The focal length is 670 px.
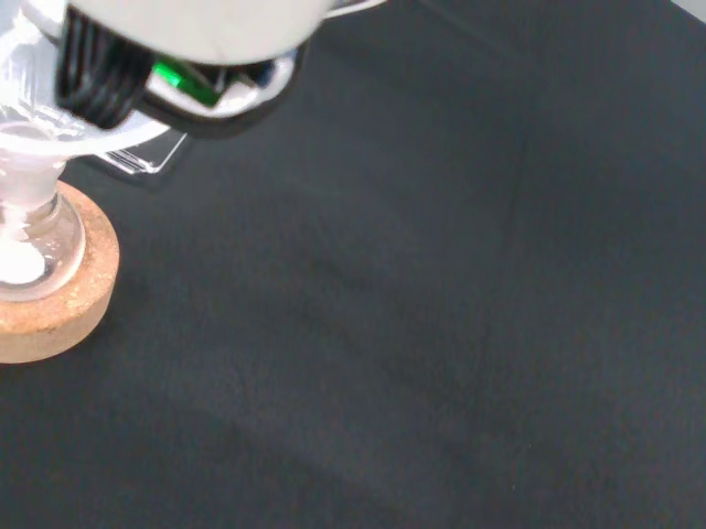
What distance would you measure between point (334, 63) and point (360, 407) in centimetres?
24.9

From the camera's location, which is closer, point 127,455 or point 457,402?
point 127,455

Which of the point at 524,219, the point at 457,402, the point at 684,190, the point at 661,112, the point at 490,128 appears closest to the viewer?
the point at 457,402

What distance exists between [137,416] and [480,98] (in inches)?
13.97

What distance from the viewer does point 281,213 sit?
373 millimetres

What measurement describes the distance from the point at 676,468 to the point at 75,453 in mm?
330

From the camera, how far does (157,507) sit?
0.268 metres

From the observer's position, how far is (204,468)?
0.283m

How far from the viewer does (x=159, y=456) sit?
0.912ft

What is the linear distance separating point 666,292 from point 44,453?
41.3 cm

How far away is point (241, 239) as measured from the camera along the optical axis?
0.352m

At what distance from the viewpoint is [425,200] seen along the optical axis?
0.430 meters

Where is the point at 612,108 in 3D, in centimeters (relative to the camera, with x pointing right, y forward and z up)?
(22.5, 59.7, 13.8)

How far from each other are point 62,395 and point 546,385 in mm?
257

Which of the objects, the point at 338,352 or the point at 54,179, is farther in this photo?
the point at 338,352

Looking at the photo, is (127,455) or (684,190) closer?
(127,455)

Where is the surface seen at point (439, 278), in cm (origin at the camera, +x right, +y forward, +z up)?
(4.9, 39.9, -0.8)

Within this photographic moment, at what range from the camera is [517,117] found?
0.526 meters

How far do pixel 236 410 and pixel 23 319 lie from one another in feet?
0.317

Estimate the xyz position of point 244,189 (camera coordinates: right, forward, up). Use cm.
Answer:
(-6.2, 37.2, 4.2)

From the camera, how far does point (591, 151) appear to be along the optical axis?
1.789 ft

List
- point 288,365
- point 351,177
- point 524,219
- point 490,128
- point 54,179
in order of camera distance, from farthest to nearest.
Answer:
1. point 490,128
2. point 524,219
3. point 351,177
4. point 288,365
5. point 54,179

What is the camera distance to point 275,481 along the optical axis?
293 millimetres
